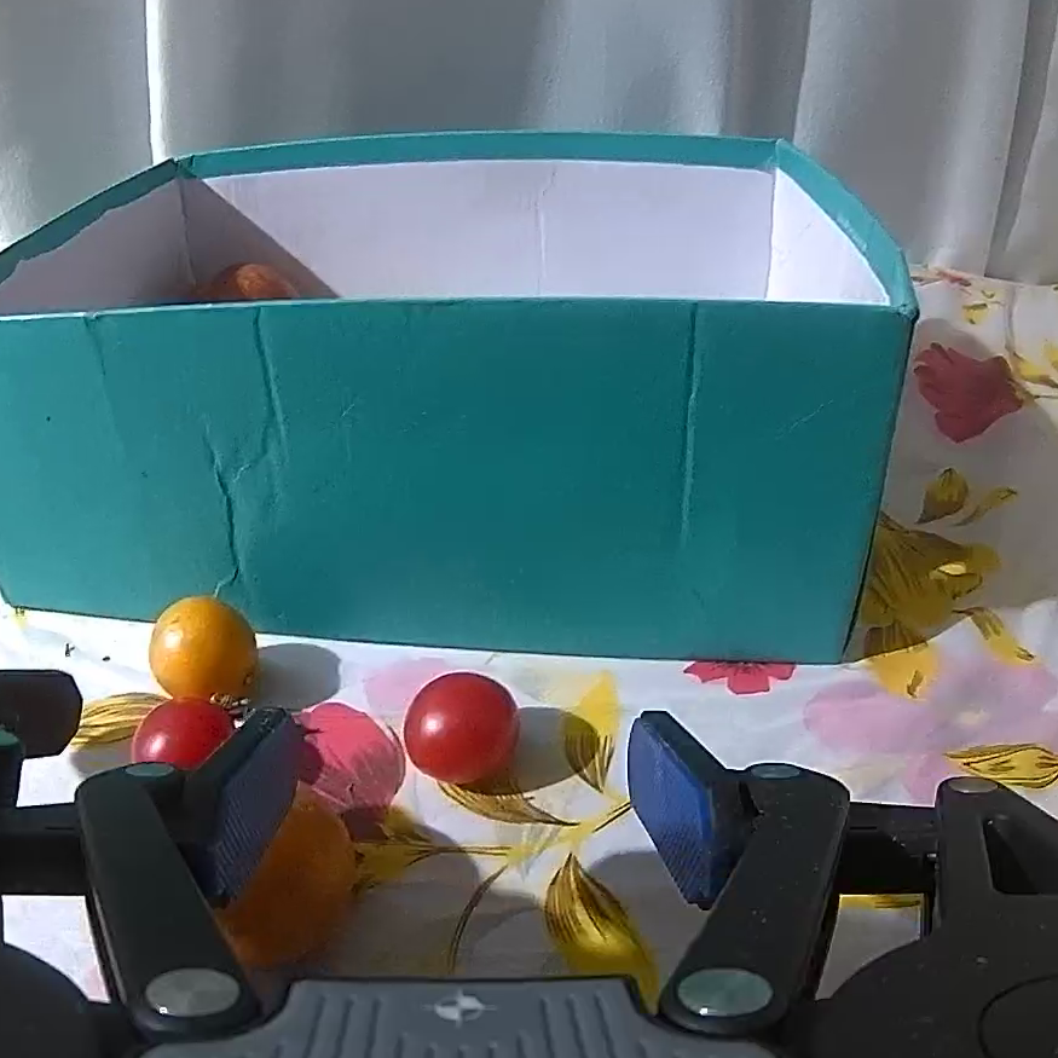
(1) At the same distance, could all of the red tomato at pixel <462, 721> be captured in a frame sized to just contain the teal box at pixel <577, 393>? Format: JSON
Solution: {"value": "yes"}
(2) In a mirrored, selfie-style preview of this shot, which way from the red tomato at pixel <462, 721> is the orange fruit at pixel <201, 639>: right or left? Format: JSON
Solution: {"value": "right"}
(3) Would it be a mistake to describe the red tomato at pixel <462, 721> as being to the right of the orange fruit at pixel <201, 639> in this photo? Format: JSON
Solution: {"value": "no"}
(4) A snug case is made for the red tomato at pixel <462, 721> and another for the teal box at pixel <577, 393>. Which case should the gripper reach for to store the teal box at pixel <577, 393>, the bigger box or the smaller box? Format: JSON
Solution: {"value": "the bigger box"}
